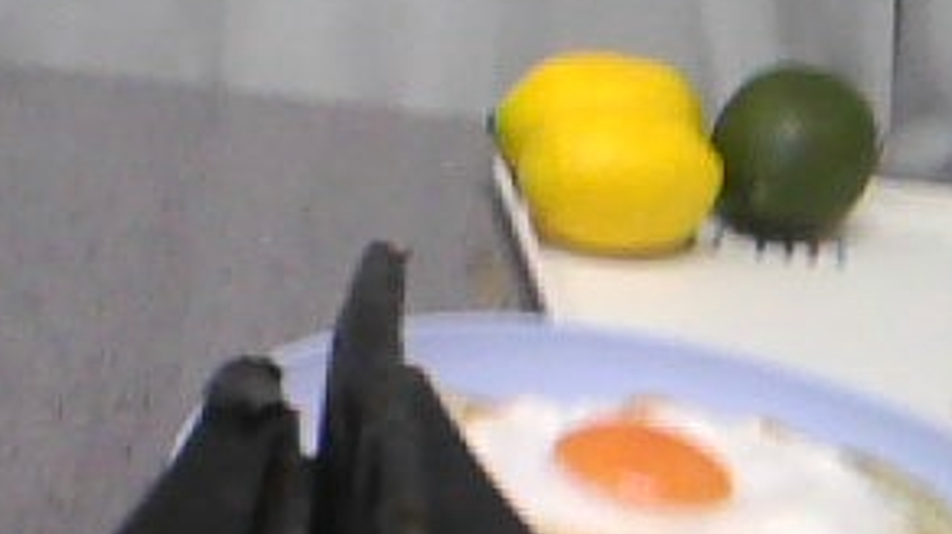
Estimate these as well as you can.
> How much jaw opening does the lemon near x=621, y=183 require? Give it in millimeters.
53 mm
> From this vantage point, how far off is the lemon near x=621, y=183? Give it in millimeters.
593 mm
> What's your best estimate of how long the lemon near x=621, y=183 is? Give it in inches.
3 in
